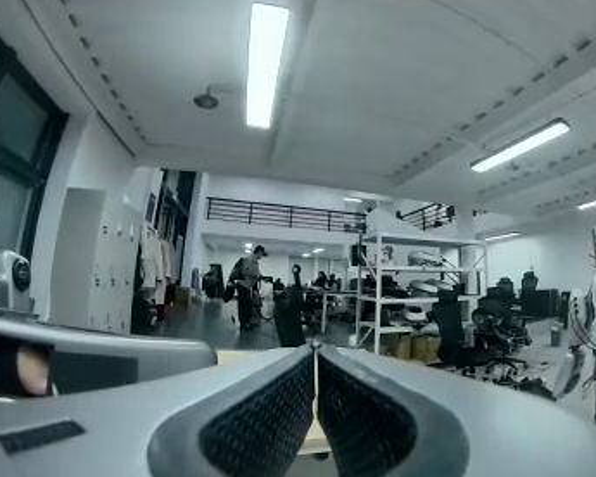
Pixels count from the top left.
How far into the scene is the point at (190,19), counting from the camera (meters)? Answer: ~1.36 meters
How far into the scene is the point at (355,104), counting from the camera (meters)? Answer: ~2.23 meters
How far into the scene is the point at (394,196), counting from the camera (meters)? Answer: ~3.93 meters
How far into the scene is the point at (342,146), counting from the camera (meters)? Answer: ~3.01 meters
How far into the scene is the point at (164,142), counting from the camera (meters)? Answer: ~3.14 meters
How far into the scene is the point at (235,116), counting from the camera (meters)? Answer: ~2.53 meters
